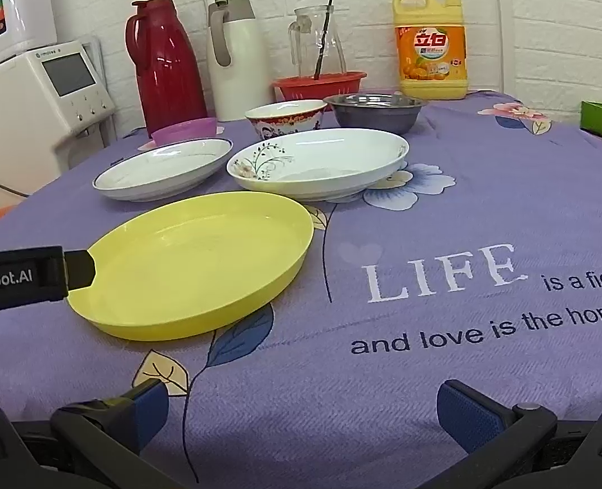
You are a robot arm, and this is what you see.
What's the straight distance from the spot at pixel (117,486) over to the spot at pixel (185,75), in centimeters? Round it. roughly 87cm
Report the depth value at the spot at pixel (185,75). Measure in centimeters. Round it. Maybe 80cm.
Estimate how far from the lens the spot at pixel (302,475) is. Measure in centimeters. Round it. The spot at pixel (302,475) sits about 15cm away.
Less than 10cm from the camera: is that where the spot at pixel (448,444) is? Write 1 for yes and 0 for no. 0
